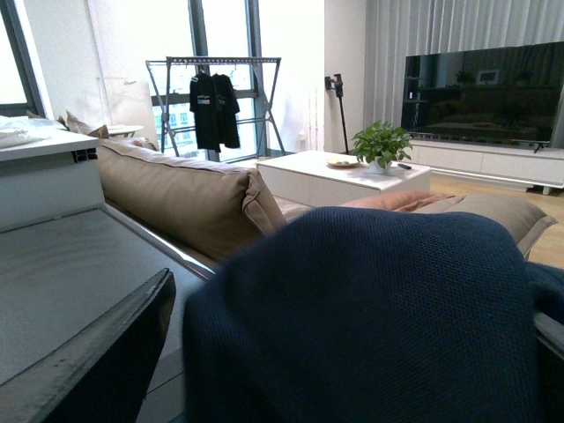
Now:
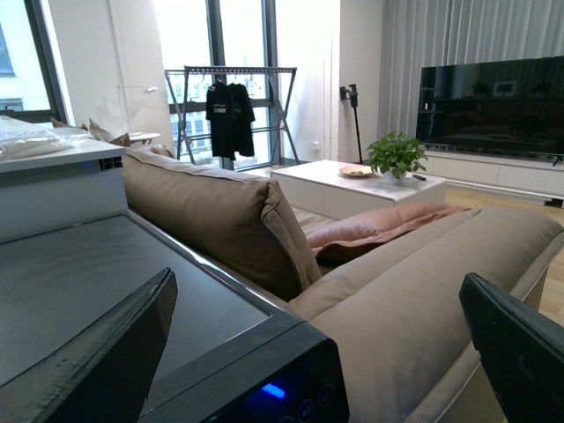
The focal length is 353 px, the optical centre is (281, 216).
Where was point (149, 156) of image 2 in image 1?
[128, 148]
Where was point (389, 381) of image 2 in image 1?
hidden
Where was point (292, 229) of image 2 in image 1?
[274, 220]
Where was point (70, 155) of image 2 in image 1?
[40, 147]
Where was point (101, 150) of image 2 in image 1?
[73, 141]
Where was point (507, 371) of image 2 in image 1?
on the gripper
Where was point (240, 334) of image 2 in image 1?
hidden
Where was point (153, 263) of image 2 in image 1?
[129, 257]
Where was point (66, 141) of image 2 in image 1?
[36, 133]
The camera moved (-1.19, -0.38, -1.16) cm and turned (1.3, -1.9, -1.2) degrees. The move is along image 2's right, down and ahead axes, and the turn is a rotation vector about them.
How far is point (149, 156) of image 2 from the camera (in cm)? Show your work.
In image 1: (128, 148)
Lens distortion: small
Without the rotation = (128, 148) rotated by (-1.3, 1.9, 1.2) degrees = (144, 154)
Shift in x = 144 - 149 = -5 px, too small to triangulate
Depth by eye: about 101.7 cm
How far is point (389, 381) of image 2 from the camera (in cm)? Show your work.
In image 1: hidden, so can't triangulate
Depth by eye: about 43.8 cm
